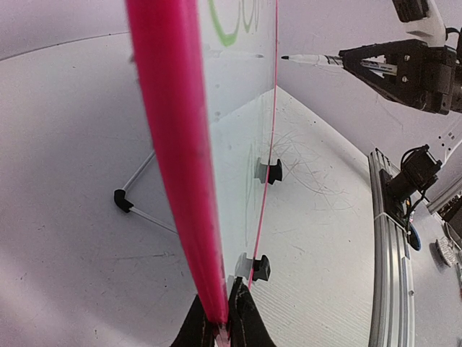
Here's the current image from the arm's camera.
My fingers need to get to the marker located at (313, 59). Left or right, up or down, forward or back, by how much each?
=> right 3.3 inches, then up 3.6 inches, then forward 6.7 inches
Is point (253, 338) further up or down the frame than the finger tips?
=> down
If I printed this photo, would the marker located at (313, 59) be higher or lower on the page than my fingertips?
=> higher
